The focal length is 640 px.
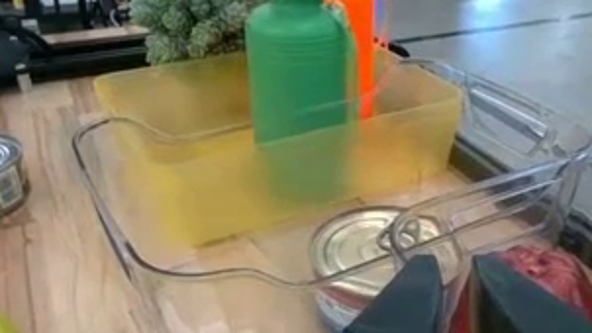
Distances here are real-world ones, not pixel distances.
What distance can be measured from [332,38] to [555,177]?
18.7cm

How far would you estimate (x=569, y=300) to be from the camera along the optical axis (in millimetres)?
249

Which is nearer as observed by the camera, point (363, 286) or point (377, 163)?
point (363, 286)

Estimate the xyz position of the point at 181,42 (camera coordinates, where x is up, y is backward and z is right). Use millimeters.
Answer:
(109, -581, -97)

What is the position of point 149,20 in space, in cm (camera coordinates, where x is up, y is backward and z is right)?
(12.8, -58.7, -12.5)

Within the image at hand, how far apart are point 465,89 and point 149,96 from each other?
0.27 meters

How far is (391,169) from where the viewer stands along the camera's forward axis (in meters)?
0.49

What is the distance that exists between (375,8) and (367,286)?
0.29 m

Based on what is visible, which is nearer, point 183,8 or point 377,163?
point 377,163

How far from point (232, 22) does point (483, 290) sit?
516mm

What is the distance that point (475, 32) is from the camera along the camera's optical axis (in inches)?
145.55

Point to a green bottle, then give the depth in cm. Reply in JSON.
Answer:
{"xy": [300, 59], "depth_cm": 43.2}

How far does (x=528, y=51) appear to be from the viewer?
11.154 feet

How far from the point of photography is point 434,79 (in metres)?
0.52

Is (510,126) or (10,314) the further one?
(510,126)

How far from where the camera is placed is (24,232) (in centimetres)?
47.6

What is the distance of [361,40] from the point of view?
0.53 metres

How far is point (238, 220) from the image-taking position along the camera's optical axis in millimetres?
451
